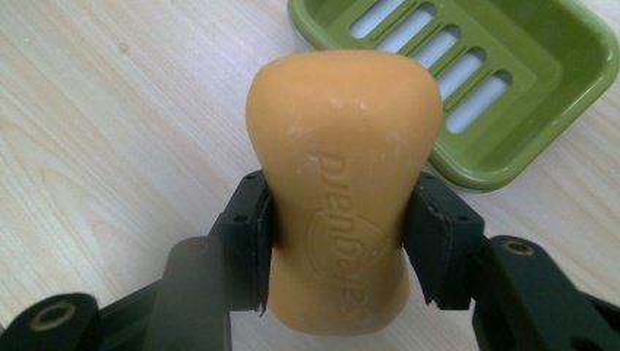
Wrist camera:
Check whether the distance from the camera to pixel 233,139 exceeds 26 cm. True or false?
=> False.
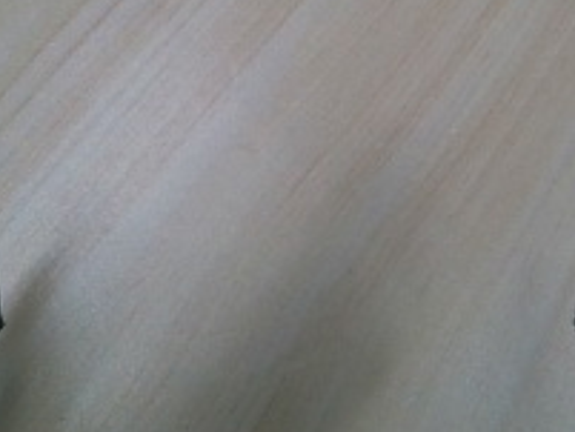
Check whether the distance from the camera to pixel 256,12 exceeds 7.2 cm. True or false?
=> True.
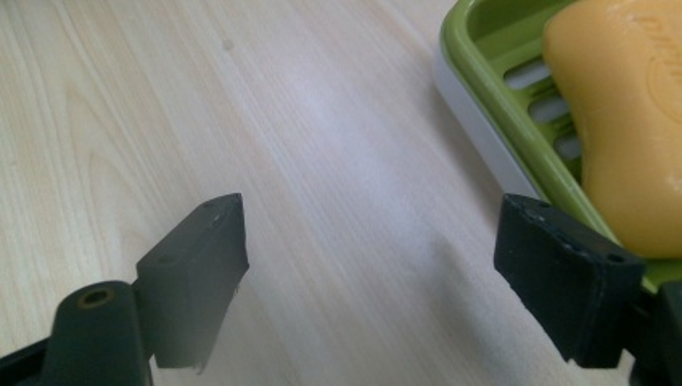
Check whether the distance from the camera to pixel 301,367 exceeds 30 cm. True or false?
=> False.
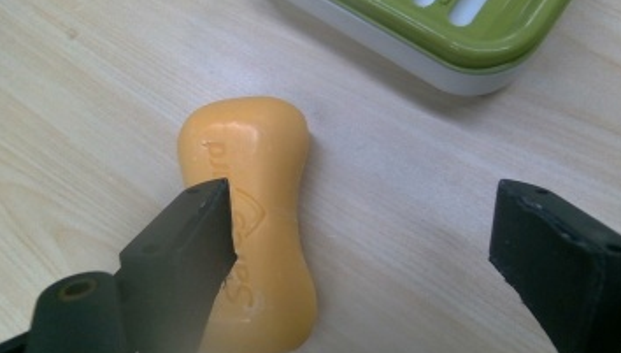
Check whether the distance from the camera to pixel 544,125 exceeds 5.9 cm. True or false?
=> True.
